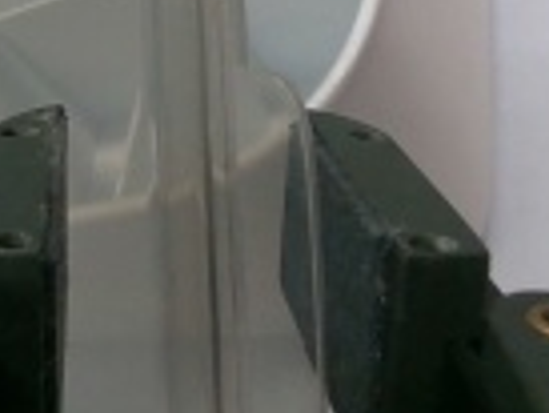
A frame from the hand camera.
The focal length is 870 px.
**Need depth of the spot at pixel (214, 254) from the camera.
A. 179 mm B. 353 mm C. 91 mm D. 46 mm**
C.

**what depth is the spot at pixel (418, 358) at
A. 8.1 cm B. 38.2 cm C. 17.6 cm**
A.

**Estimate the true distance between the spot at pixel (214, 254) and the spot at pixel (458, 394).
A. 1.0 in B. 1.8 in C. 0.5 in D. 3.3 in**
A.

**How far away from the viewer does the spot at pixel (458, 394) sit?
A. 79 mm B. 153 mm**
A.

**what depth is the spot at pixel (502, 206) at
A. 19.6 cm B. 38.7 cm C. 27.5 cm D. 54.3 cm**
A.

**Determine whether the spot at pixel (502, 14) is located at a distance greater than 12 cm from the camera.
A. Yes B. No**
A.

